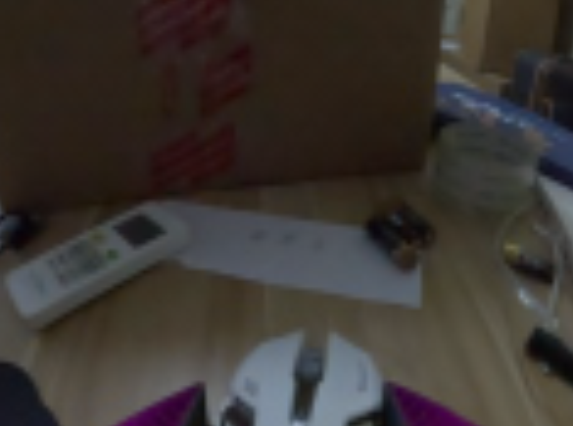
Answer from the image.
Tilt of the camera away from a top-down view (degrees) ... 57 deg
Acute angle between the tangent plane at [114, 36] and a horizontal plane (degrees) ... 90 deg
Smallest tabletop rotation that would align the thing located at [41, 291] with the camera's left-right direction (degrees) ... 44 deg
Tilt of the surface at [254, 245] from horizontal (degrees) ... 1 deg
